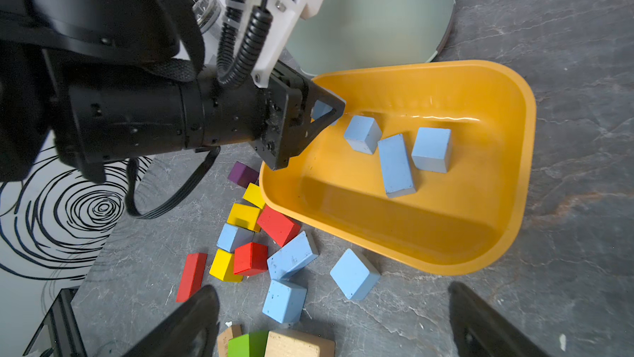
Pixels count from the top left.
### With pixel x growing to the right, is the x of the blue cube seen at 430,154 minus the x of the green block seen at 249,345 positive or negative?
Positive

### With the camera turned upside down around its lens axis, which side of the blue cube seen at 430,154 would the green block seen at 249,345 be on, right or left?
Right

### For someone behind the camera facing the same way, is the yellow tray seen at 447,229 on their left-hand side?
No

